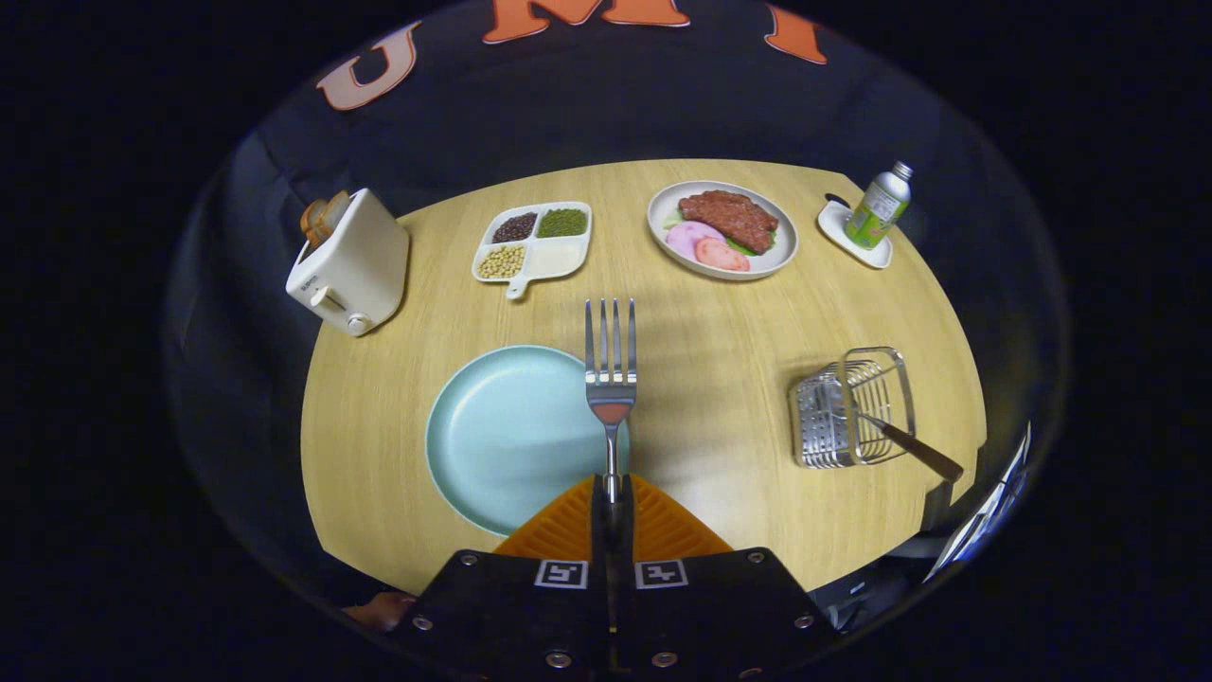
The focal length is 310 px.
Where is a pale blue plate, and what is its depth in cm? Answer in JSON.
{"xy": [515, 437], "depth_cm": 29.1}
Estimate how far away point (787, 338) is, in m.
0.307
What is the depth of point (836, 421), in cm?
19.9
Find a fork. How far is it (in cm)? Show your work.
Position in the image: (612, 415)
Edges: (587, 402), (633, 402)
Size in the image = 633 - 587 = 46 px
True size: about 2.3 cm
Distance from the camera = focal length * true size / size in the image = 310 * 2.3 / 46 = 15.5 cm
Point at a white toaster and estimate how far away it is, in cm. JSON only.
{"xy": [364, 282], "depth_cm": 30.3}
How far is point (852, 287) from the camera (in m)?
0.325
